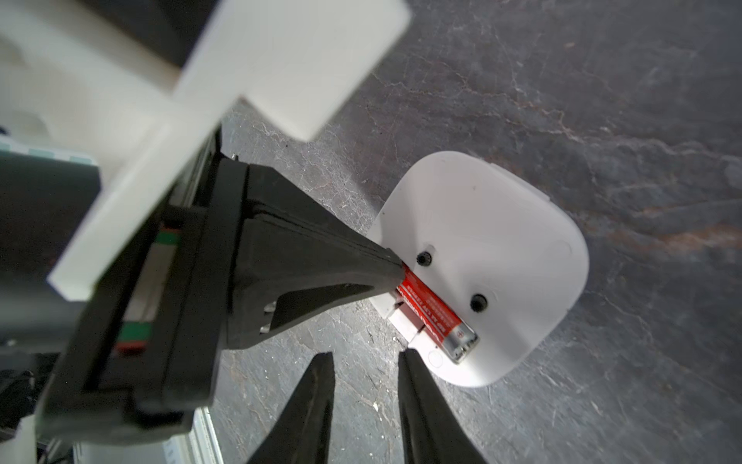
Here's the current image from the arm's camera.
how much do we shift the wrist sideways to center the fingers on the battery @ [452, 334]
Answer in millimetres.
The horizontal offset in the image from the tool tip to the battery @ [452, 334] is 39 millimetres to the right.
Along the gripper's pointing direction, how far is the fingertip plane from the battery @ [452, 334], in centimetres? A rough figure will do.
Depth-wise, along the approach, the battery @ [452, 334] lies in front of the fingers by 2 centimetres.
